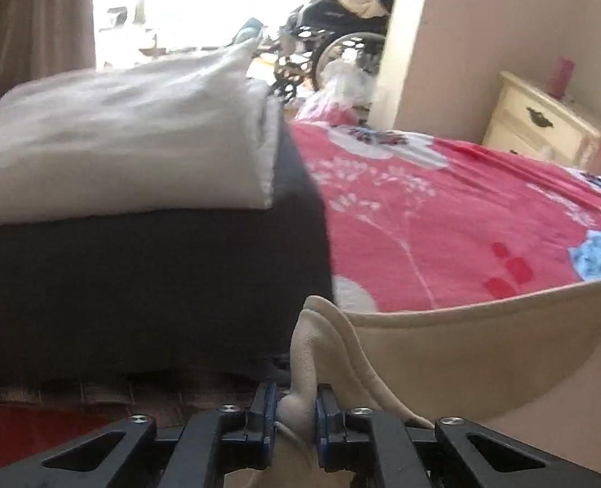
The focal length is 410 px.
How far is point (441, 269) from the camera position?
37.9cm

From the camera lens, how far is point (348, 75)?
1624 mm

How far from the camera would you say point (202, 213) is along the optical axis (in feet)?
0.638

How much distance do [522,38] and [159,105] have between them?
1.603 meters

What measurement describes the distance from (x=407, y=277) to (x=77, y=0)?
1.343 m

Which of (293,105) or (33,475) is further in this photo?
(293,105)

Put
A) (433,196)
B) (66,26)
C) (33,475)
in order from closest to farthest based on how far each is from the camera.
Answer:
(33,475) < (433,196) < (66,26)

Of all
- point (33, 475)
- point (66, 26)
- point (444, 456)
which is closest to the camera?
point (33, 475)

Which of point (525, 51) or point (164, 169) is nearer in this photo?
point (164, 169)

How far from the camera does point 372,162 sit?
533 millimetres

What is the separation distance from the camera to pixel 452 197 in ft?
1.623

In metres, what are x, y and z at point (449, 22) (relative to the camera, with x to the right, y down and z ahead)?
(0.538, -0.832, 1.300)

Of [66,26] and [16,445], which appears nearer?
[16,445]

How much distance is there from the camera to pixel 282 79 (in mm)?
1880

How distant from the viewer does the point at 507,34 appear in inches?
50.79

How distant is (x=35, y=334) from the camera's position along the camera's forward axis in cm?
17.7

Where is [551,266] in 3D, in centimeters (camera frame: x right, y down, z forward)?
(29.1, 1.7, 41.7)

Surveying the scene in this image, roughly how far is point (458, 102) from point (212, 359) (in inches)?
60.52

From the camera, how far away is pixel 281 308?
0.669ft

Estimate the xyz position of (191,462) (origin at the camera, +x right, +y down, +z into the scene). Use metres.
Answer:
(-0.022, 0.043, 0.072)

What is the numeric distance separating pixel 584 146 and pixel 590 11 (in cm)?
75.1

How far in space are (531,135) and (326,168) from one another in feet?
3.453

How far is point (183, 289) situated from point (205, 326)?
2.1cm
